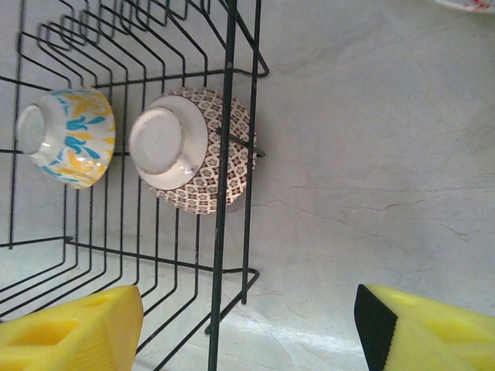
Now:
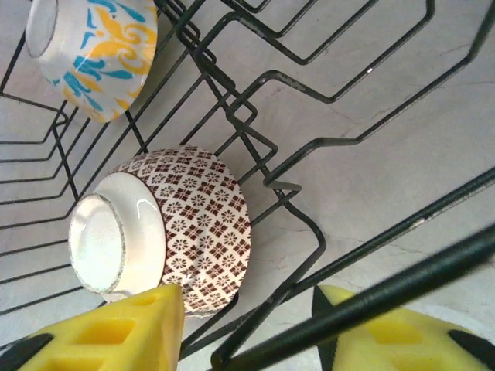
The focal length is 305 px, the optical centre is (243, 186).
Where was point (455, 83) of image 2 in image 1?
[290, 205]
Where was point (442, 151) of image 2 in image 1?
[276, 237]
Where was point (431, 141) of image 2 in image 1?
[273, 230]
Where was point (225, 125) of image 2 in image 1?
hidden
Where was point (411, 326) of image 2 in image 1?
on the gripper
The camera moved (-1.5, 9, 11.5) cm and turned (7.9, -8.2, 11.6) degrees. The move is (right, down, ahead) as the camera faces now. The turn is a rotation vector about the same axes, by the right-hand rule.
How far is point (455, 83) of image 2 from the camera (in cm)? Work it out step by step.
In image 1: (290, 205)
Lens distortion: small
Without the rotation = (290, 205) rotated by (-7.9, 8.2, -11.6) degrees = (344, 234)
Parallax in y = 234 - 83 = 151 px
Pixels from centre = 234 - 186 = 48 px
Depth = (focal length * move down - pixels from centre * move ahead) / parallax = (305 * 9 - 48 * 11.5) / 151 = (2745 - 552) / 151 = 2193 / 151 = 14.5 cm
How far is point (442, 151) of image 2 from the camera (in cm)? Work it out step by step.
In image 1: (276, 237)
Lens distortion: small
Without the rotation = (276, 237) rotated by (-7.9, 8.2, -11.6) degrees = (338, 271)
Parallax in y = 271 - 151 = 120 px
Pixels from centre = 271 - 186 = 85 px
Depth = (focal length * move down - pixels from centre * move ahead) / parallax = (305 * 9 - 85 * 11.5) / 120 = (2745 - 977.5) / 120 = 1767.5 / 120 = 14.7 cm
